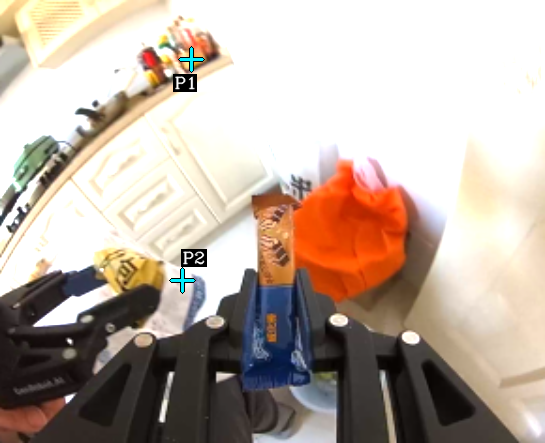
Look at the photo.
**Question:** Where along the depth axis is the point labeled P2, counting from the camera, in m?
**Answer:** 0.444 m

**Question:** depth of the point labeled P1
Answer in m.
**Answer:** 0.749 m

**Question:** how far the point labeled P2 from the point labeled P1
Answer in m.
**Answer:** 0.833 m

